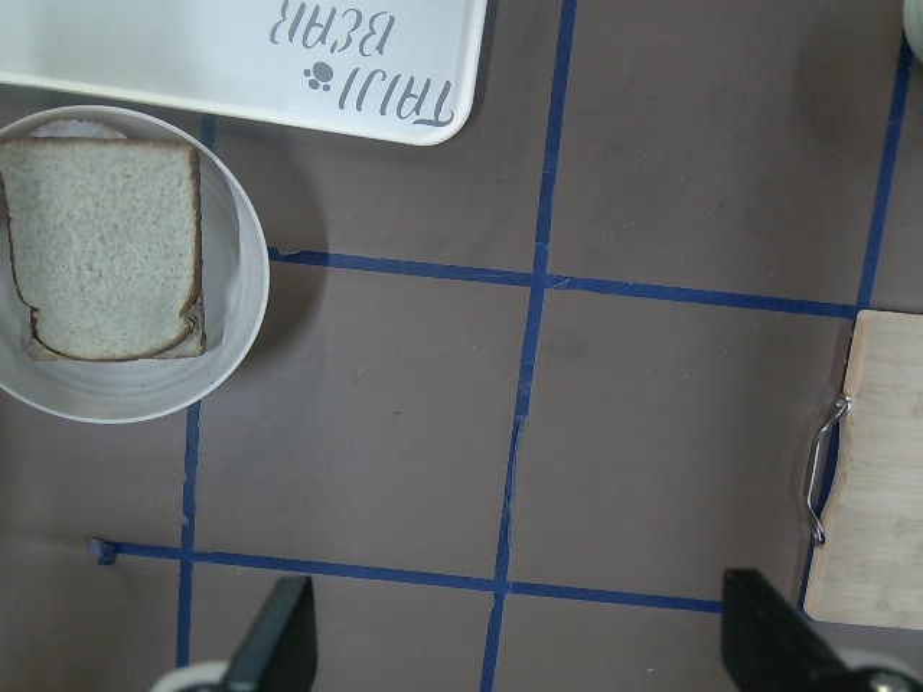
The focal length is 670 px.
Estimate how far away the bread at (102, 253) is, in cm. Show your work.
Real size: about 14.7 cm
Edge pixels: (97, 138), (107, 360)
Size in pixels = sqrt((107 - 97)^2 + (360 - 138)^2) = 222 px
Distance = focal length * real size / size in pixels = 670 * 14.7 / 222 = 44.4 cm
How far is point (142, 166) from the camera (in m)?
0.423
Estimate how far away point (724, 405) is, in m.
0.500
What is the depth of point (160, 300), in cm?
45.4
